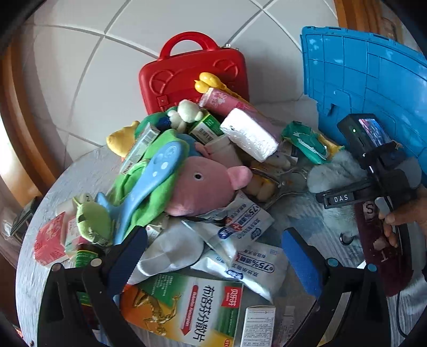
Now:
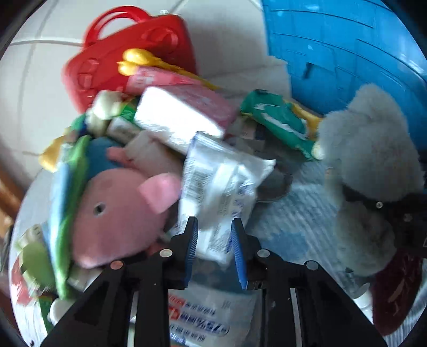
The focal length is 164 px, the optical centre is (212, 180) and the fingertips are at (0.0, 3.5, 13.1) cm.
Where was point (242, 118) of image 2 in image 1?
[283, 140]
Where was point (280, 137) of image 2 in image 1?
[308, 156]
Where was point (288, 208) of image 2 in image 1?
[311, 201]
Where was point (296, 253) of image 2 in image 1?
[316, 229]
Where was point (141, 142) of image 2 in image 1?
[223, 143]
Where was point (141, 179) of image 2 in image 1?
[222, 166]
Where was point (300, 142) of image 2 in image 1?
[321, 160]
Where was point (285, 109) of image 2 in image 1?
[313, 137]
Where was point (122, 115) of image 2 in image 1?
[203, 121]
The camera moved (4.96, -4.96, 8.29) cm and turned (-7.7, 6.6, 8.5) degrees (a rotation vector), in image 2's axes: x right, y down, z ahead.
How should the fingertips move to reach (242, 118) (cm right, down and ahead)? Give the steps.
In image 1: (283, 140)
Lens distortion: too large to triangulate
Depth ≈ 22.8 cm
Right of the camera ≈ 4.4 cm
Down from the camera ≈ -9.3 cm
From the fingertips = (right, down, depth) − fingertips = (4.4, -9.3, 22.8) − (0.0, 3.5, 13.1) = (4.4, -12.8, 9.7) cm
Between the fingers? no
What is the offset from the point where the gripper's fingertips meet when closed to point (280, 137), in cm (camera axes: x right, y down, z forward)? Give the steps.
In image 1: (308, 156)
Lens distortion: too large to triangulate
Depth ≈ 18.9 cm
Right of the camera ≈ 8.5 cm
Down from the camera ≈ -5.5 cm
From the fingertips = (right, down, depth) − fingertips = (8.5, -5.5, 18.9) − (0.0, 3.5, 13.1) = (8.5, -9.0, 5.8) cm
Between the fingers? no
